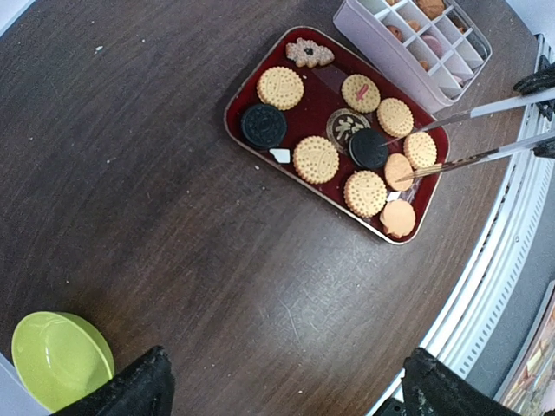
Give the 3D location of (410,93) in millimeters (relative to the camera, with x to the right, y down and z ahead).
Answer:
(152, -150, 311)

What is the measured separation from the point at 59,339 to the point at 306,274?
27.1 cm

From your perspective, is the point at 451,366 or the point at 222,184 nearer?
the point at 222,184

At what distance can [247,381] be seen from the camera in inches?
10.73

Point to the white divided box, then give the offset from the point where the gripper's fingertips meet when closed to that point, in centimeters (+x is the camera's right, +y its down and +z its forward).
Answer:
[381, 56], offset (11.4, -24.5, 20.8)

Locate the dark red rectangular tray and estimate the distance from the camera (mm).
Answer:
(322,81), 300 mm

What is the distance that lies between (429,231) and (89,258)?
38.1 cm

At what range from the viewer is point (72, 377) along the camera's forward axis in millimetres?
217

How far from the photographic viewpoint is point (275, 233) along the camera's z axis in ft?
0.939

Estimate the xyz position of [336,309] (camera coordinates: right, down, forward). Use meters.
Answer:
(0.054, 0.099, 0.296)

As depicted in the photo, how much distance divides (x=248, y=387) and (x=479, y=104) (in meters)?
0.503

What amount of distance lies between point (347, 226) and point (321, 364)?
15.4 centimetres

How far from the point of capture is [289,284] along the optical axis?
287mm

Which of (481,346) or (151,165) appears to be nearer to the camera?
(151,165)

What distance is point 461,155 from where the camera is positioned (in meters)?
0.346

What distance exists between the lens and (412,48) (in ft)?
0.958

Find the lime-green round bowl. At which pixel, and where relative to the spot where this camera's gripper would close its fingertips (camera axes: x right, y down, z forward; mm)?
(56, 355), offset (-237, 91, 122)

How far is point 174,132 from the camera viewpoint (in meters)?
0.268

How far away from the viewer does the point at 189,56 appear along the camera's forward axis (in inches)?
10.75
